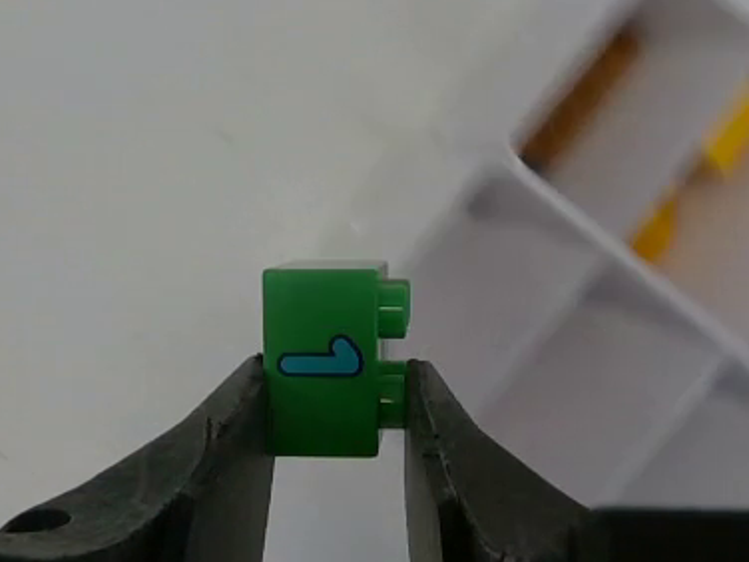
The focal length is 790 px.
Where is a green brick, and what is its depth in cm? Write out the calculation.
Pixel: (321, 373)
Edge pixels: (336, 268), (336, 457)
Size in pixels = 457 - 268 = 189 px
True size ≈ 3.4 cm
Depth = focal length * true size / size in pixels = 790 * 3.4 / 189 = 14.2 cm
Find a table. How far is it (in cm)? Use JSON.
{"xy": [14, 104], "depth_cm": 27.7}
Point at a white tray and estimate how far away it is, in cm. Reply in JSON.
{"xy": [648, 276], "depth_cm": 27.1}
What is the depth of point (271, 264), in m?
0.32
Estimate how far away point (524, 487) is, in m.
0.09
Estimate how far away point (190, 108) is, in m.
0.30
